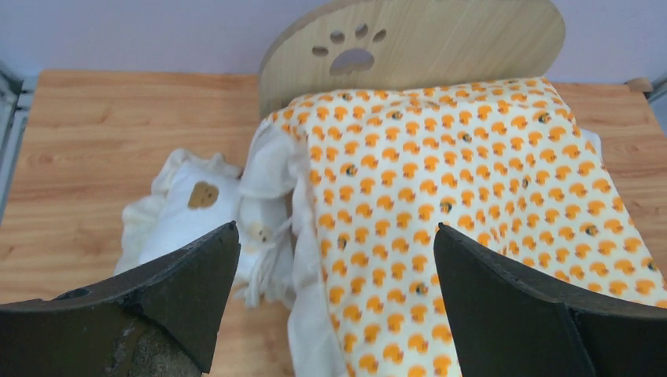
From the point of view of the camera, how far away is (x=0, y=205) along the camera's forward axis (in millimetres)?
427

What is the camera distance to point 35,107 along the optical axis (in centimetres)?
47.6

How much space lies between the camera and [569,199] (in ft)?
1.196

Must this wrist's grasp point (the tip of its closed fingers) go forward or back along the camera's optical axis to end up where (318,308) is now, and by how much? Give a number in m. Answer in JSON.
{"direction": "forward", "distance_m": 0.144}

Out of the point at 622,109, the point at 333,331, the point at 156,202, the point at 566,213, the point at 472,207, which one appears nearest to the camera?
the point at 333,331

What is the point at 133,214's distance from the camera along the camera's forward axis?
395mm

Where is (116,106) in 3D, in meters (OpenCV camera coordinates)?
(-0.330, -0.126, 0.497)

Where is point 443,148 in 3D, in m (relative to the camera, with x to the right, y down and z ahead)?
(0.105, -0.043, 0.343)

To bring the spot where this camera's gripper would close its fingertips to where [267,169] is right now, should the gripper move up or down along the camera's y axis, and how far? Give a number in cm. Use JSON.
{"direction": "up", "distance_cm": 4.0}

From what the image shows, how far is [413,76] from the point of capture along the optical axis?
1.355 feet

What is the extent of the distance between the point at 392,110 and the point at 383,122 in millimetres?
22

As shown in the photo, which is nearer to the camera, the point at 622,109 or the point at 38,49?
the point at 38,49

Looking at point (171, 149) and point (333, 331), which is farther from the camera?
point (171, 149)

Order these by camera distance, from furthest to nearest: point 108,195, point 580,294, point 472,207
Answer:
point 108,195 > point 472,207 > point 580,294

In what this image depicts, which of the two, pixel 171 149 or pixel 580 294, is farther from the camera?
pixel 171 149

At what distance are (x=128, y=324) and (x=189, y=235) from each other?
1.104 ft

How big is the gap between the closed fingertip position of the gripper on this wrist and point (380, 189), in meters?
0.170

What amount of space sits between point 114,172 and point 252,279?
0.250 metres

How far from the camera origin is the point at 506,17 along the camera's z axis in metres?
0.353

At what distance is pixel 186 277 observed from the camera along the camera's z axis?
0.096m

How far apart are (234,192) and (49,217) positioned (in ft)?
0.797

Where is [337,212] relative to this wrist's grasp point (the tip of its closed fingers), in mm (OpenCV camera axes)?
(0, 1, 155)

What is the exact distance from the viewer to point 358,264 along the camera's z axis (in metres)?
0.296

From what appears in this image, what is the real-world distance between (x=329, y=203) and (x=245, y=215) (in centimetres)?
13.7

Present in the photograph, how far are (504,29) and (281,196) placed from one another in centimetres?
30.4

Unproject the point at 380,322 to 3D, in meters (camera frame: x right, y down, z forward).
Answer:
(0.035, 0.111, 0.288)

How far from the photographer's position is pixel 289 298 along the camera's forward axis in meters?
0.412
